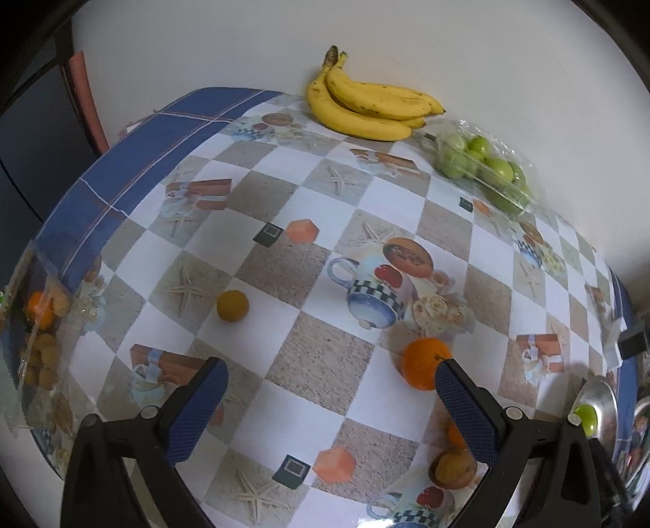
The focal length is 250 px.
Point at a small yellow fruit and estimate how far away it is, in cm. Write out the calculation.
Location: (231, 305)
Endpoints: (232, 290), (232, 323)
Size in the image = 323 - 290 = 33 px
Physical size ≈ 2.5 cm
Distance = focal length × physical size / size in the image = 250 × 2.5 / 33 = 18.9 cm
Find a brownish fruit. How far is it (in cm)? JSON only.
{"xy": [451, 467], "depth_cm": 13.3}
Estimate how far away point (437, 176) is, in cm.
29.5
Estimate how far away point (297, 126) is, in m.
0.317
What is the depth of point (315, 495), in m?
0.135
